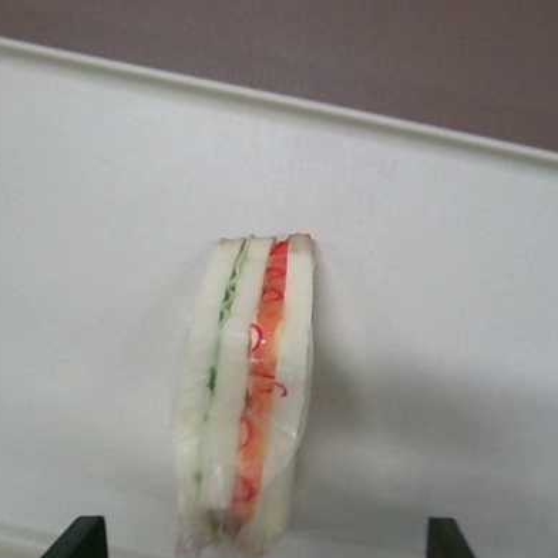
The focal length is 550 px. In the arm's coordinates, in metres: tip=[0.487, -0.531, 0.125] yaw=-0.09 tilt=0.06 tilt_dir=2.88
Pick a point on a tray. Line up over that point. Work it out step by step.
Tray: at (496, 285)
Spot straight below the gripper: (287, 466)
Offset right in the picture ~ 0.096 m
Offset up in the picture ~ 0.065 m
Picture right, in the arm's axes = (cos(yaw), sin(yaw)) = (cos(-0.09), sin(-0.09)) = (0.996, -0.090)
Picture up, in the arm's axes = (-sin(yaw), cos(yaw)) = (0.090, 0.996)
Move = offset right * picture right + offset up * picture up = 0.096 * (0.996, -0.090) + 0.065 * (0.090, 0.996) = (0.101, 0.056) m
Goal = tip + move = (0.487, -0.531) + (0.101, 0.056) = (0.588, -0.475) m
Distance to move = sqrt(0.101**2 + 0.056**2) = 0.115 m
Lined up before moving (within 0.02 m)? 0.115 >= 0.02, so no
